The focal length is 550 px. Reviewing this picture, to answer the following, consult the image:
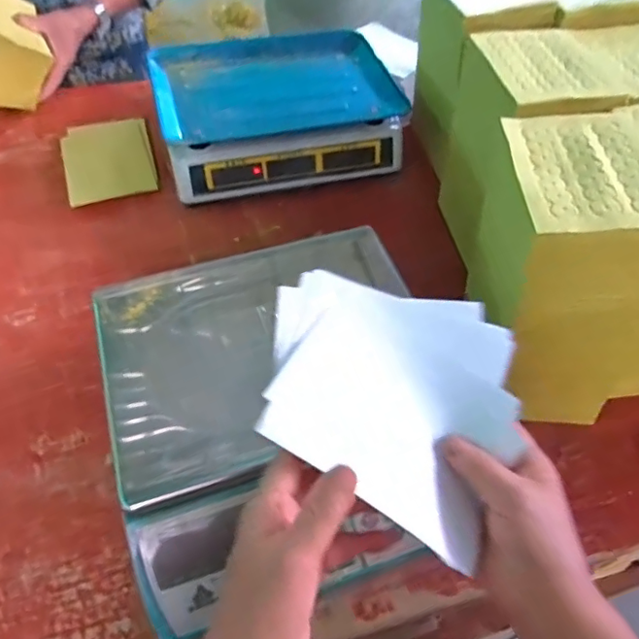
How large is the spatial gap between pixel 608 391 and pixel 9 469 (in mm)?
609

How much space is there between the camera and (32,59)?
791 millimetres

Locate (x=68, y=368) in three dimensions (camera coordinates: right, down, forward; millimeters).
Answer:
(-272, 53, 590)

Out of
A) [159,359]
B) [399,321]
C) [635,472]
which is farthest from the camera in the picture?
[635,472]

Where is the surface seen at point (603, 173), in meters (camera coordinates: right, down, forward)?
(0.232, -0.119, 0.444)

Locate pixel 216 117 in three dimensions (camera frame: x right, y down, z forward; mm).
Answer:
(-135, -264, 711)

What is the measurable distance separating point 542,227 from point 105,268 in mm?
513

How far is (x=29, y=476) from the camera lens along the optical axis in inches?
20.36

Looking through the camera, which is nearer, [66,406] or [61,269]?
[66,406]

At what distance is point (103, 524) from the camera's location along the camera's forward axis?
49.9 centimetres

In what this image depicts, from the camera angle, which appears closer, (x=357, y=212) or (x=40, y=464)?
(x=40, y=464)

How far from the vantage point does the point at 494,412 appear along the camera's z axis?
15.03 inches

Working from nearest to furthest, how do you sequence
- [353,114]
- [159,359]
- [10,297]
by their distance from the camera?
1. [159,359]
2. [10,297]
3. [353,114]

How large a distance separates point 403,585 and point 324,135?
54.5cm

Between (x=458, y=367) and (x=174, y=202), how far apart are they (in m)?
0.507

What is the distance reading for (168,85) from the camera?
2.407ft

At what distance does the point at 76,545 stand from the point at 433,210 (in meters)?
0.586

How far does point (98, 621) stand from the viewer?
0.448 m

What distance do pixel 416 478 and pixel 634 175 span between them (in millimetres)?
308

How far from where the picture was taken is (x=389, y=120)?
2.422ft

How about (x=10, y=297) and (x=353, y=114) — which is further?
(x=353, y=114)

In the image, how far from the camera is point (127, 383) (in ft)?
1.527

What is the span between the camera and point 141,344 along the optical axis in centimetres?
48.6
